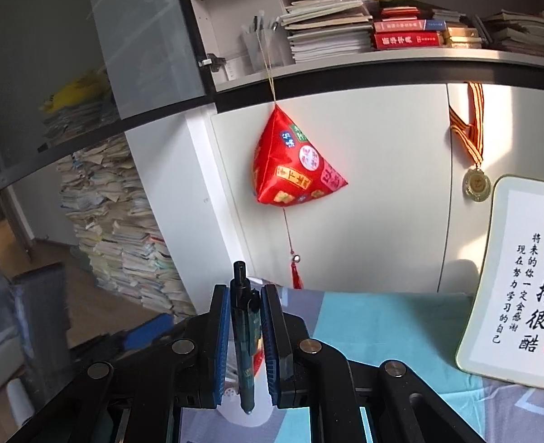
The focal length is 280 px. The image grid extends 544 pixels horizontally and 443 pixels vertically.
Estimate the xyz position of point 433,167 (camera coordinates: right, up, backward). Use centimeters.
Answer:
(32.5, 10.4, -48.4)

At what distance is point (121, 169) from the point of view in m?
0.857

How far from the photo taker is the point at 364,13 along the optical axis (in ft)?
1.463

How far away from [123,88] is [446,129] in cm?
59.8

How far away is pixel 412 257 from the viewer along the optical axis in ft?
1.956

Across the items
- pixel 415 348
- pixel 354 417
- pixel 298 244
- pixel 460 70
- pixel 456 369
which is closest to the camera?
pixel 354 417

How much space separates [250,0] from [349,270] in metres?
0.710

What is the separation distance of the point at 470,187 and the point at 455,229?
10.3 cm

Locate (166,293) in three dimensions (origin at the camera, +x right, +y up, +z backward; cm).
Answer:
(-44.6, -30.9, -110.2)

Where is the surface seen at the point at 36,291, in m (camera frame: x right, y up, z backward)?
(-0.122, -0.037, -0.104)

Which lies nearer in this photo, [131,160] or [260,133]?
[260,133]

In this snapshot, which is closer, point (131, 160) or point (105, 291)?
point (131, 160)

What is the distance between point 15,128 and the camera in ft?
0.793

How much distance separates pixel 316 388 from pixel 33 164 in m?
0.413

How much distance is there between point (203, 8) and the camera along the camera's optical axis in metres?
0.533

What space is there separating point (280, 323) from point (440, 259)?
2.039 ft

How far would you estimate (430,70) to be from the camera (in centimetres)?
41.4

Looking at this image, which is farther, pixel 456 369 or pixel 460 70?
pixel 460 70

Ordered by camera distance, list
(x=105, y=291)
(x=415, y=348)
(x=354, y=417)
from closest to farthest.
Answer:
(x=354, y=417) → (x=415, y=348) → (x=105, y=291)

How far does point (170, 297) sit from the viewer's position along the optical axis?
43.27 inches

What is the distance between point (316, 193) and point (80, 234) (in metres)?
1.357

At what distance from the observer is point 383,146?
1.658 feet

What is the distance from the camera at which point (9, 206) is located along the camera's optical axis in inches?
88.37
